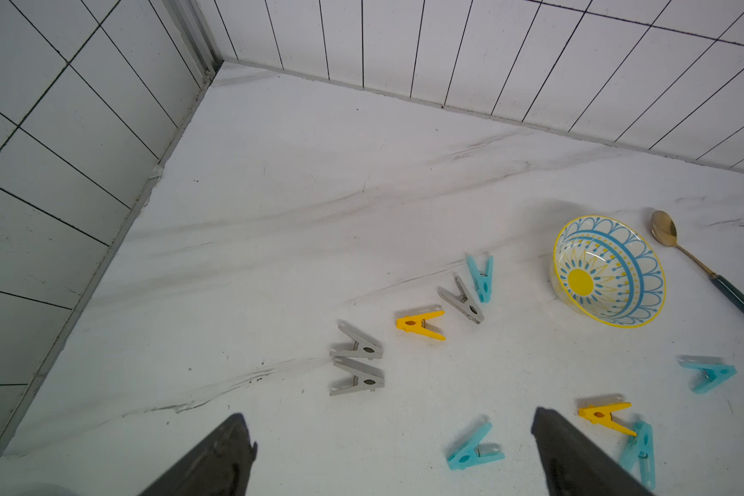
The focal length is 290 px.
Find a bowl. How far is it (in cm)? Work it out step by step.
Position in the image: (607, 274)
Endpoints: (591, 316), (628, 227)
Apparent size = √((628 - 591)² + (316 - 227)²) = 96 px
Physical size ≈ 10.6 cm
Distance from the camera = focal length × physical size / apparent size = 290 × 10.6 / 96 = 32.0 cm
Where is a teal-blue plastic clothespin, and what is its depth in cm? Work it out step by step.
Position in the image: (638, 452)
Endpoints: (621, 456), (654, 455)
Apparent size = √((654 - 621)² + (456 - 455)²) = 33 px
Physical size ≈ 3.3 cm
Distance from the camera = focal length × physical size / apparent size = 290 × 3.3 / 33 = 29.0 cm
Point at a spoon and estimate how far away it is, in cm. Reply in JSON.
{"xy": [664, 231], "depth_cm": 38.7}
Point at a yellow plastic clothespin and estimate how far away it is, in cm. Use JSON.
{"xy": [412, 323], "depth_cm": 32.4}
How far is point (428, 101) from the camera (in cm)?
47.3
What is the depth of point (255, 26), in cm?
42.7
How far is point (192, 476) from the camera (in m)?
0.069
